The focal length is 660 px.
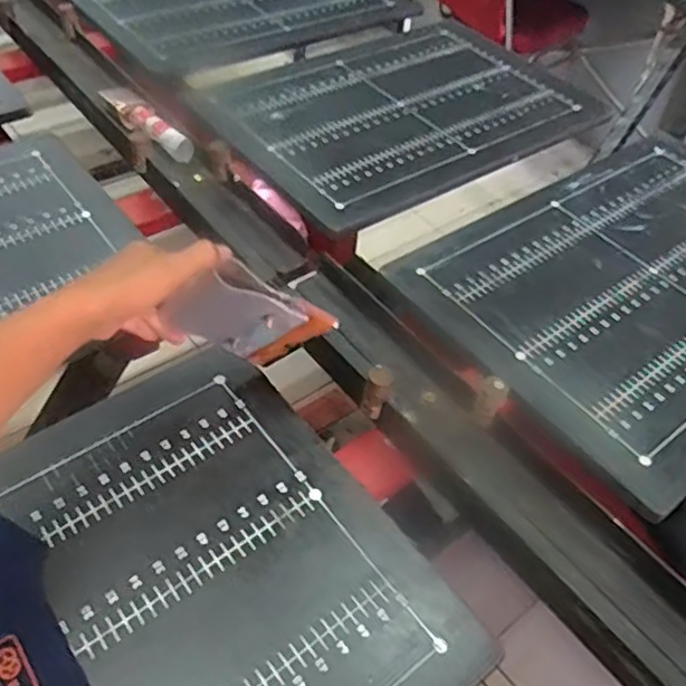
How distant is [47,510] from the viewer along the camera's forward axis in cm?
55.8

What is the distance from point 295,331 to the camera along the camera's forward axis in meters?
0.610

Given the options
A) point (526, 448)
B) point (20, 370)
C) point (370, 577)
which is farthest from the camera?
point (526, 448)

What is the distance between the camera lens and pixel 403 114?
1.016 metres

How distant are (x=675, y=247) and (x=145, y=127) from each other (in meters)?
0.718

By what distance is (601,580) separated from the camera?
555mm

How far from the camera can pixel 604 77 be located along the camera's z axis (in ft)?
7.139

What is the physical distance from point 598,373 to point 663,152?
0.459 m

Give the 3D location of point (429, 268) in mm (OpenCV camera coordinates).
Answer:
(102, -88, 783)

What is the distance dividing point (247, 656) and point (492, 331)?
1.368 feet

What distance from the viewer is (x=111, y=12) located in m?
1.178

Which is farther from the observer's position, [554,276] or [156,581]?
[554,276]

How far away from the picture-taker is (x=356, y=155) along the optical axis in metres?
0.950

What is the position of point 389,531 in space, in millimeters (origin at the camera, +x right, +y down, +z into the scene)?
(40, 162, 572)

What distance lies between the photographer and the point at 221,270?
54.8 centimetres

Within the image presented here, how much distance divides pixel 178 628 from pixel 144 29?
1042 millimetres

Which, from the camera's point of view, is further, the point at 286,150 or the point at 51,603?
the point at 286,150

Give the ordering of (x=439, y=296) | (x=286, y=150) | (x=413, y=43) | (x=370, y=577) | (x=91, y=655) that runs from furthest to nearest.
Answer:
(x=413, y=43) > (x=286, y=150) > (x=439, y=296) > (x=370, y=577) > (x=91, y=655)

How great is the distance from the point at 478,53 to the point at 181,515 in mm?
988

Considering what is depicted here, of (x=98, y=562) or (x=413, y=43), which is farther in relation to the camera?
(x=413, y=43)

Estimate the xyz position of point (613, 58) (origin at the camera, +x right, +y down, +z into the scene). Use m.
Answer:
(0.876, -0.920, 2.146)

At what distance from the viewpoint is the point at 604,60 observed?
2.159m

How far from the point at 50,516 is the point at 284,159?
56.5 cm
